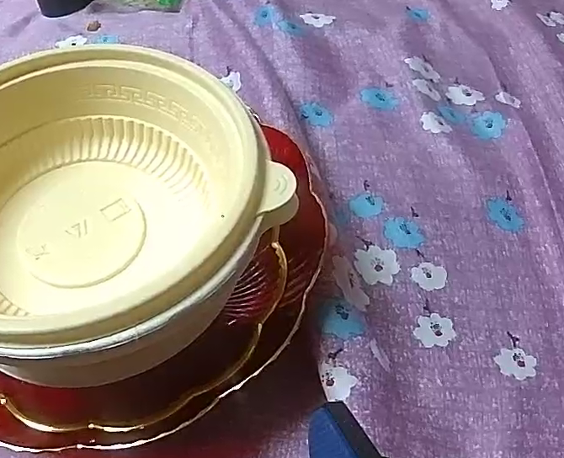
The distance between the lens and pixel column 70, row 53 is 0.214 m.
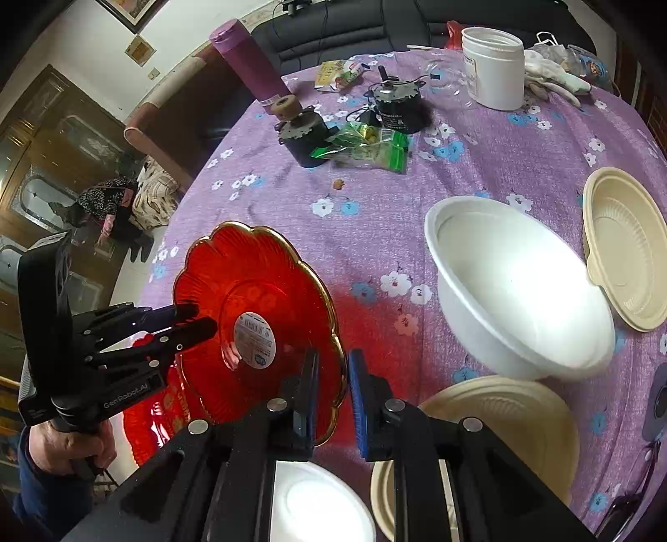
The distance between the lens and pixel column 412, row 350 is 0.196 m.
